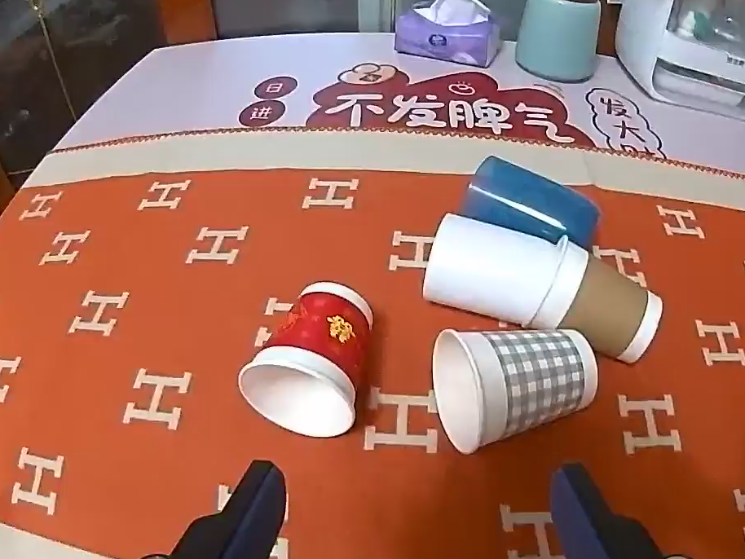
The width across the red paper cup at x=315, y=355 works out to 6 centimeters.
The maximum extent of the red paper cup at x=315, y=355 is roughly 10 centimeters.
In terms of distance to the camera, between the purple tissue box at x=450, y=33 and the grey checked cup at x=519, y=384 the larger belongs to the purple tissue box.
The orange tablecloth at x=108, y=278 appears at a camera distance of 39 centimeters.
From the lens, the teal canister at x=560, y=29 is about 58 centimeters away.
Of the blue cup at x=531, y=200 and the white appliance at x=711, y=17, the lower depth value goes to the blue cup.
